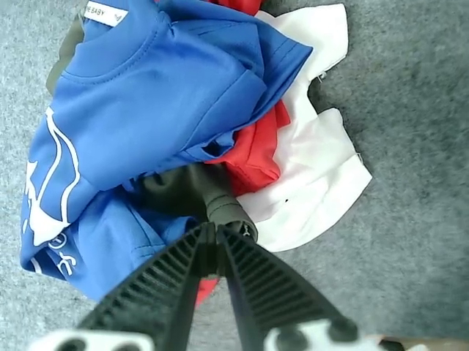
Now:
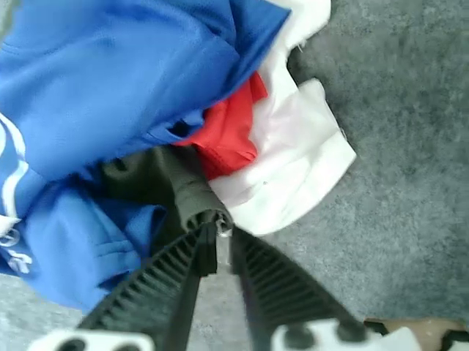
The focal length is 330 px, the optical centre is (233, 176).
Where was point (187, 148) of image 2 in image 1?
[219, 166]
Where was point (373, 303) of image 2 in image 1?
[390, 321]
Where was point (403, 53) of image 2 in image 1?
[415, 85]
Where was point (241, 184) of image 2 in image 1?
[265, 201]
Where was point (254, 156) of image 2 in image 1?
[277, 176]
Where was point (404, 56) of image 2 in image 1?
[417, 88]
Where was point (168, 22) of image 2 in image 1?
[208, 59]
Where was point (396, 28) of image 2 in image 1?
[408, 63]
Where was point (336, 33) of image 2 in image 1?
[353, 67]
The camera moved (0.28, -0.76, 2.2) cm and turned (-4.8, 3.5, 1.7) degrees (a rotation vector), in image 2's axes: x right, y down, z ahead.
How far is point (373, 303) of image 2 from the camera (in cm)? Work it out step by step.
In image 1: (390, 321)
Lens distortion: small
Corrected for the turn = (390, 321) rotated by (4.8, -3.5, -1.7) degrees = (365, 282)
Shift in y = 282 - 303 = -21 px
Pixels from centre = 282 - 176 = 106 px
Depth = (focal length × move down - pixels from centre × move ahead) / shift = (330 × (-0.76) - 106 × 2.2) / (-21) = (-250.8 - 233.2) / (-21) = -484 / (-21) = 23.0 cm
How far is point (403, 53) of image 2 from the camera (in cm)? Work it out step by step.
In image 1: (415, 85)
Lens distortion: small
Corrected for the turn = (415, 85) rotated by (4.8, -3.5, -1.7) degrees = (391, 53)
Shift in x = 391 - 403 = -12 px
Pixels from centre = 391 - 233 = 158 px
Depth = (focal length × move right - pixels from centre × move ahead) / shift = (330 × 0.28 - 158 × 2.2) / (-12) = (92.4 - 347.6) / (-12) = -255.2 / (-12) = 21.3 cm
